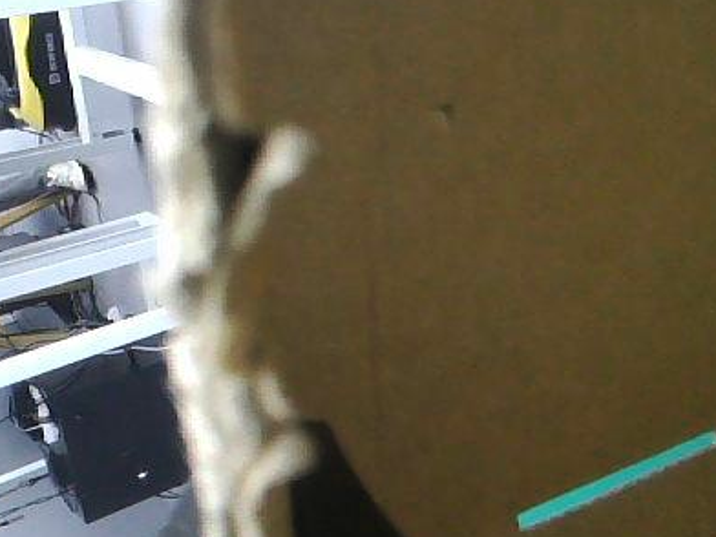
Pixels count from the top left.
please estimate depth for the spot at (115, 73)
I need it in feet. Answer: 6.7 ft.
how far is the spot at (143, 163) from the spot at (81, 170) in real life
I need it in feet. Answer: 1.6 ft.
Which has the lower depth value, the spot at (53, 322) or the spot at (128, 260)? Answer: The spot at (128, 260).
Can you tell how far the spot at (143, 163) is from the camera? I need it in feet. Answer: 7.7 ft.
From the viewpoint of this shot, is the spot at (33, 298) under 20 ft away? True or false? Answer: True.
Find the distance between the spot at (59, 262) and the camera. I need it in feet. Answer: 5.4 ft.
